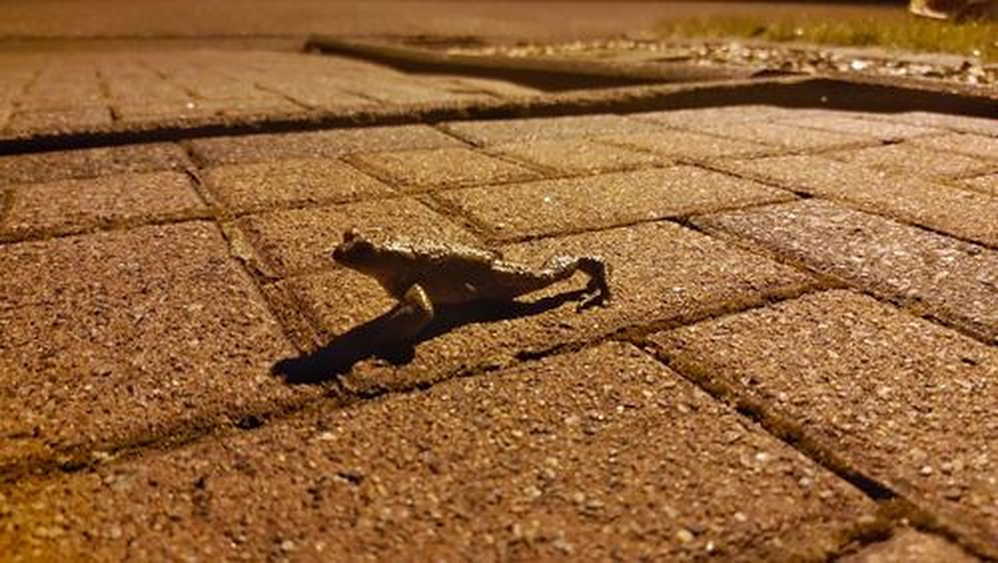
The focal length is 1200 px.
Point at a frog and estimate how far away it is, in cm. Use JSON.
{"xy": [458, 274], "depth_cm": 39.6}
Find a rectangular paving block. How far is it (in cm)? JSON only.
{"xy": [549, 312], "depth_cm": 40.5}
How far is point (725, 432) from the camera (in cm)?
33.3
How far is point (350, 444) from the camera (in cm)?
32.8
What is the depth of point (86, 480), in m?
0.316
